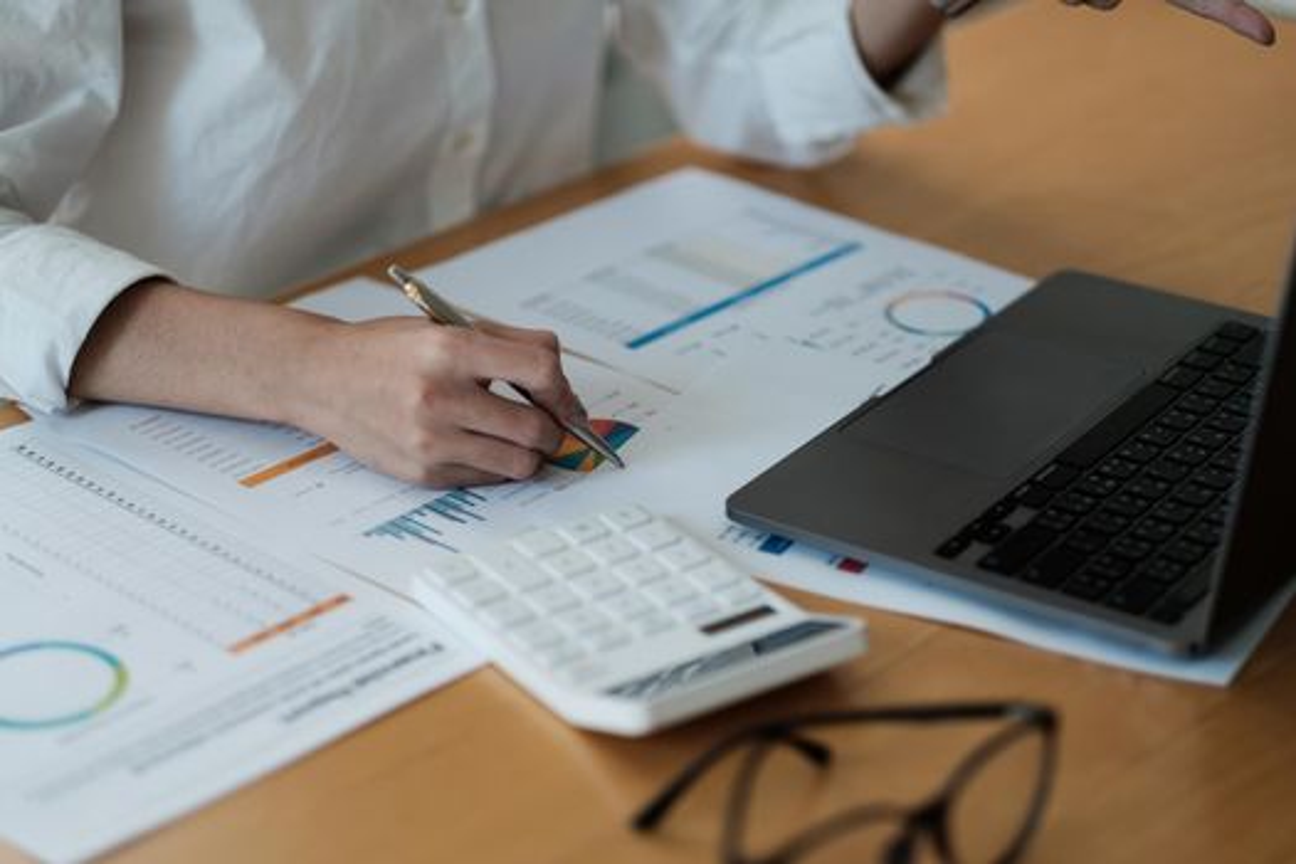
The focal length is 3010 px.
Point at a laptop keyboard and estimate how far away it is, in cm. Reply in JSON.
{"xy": [1134, 492], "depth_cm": 121.2}
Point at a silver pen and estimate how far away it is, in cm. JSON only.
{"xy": [457, 319], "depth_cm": 129.2}
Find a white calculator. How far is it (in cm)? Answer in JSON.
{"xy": [630, 620], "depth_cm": 113.5}
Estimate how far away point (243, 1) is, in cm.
144.2
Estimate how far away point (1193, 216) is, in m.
1.548
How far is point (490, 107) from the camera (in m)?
1.600
